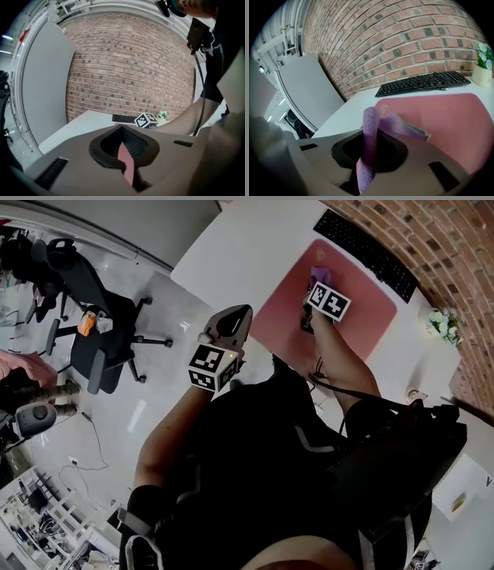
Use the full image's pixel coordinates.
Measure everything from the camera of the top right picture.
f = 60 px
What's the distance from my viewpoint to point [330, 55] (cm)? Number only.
43.6

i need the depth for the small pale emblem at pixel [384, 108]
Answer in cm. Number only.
20.7

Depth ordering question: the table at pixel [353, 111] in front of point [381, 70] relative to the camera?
yes

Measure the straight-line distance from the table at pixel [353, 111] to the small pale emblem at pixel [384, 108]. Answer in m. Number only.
0.173

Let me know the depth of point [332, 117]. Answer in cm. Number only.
37.1

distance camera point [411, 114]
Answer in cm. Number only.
13.5

